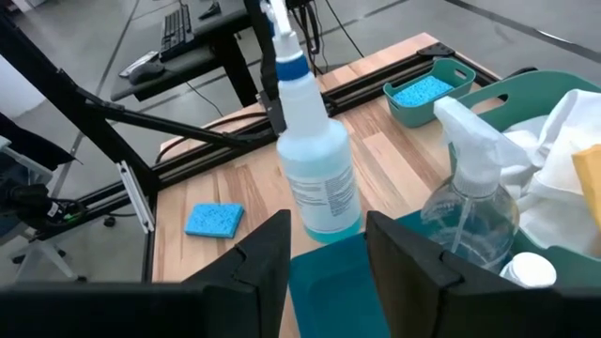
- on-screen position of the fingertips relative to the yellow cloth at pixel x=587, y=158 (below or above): Below.
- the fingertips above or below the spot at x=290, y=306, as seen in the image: Above.
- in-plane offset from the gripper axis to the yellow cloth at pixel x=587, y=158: 28.8 centimetres to the right; 4.3 centimetres down.
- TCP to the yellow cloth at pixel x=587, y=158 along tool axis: 20.4 centimetres.
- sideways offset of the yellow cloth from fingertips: 28.8 centimetres to the right.
